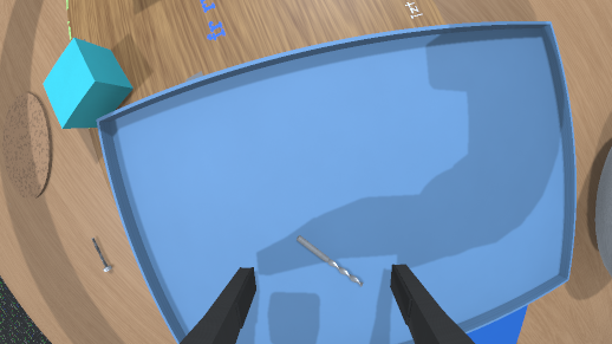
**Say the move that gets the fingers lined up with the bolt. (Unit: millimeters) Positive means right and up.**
(-161, -15)

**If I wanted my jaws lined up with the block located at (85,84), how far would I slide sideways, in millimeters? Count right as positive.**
-129

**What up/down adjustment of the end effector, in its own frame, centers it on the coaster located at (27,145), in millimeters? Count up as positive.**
+79

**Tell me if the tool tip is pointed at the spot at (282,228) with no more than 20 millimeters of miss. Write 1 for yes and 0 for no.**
0

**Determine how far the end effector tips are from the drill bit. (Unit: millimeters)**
13

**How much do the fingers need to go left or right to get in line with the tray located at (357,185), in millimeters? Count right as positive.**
+19

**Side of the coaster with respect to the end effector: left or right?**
left

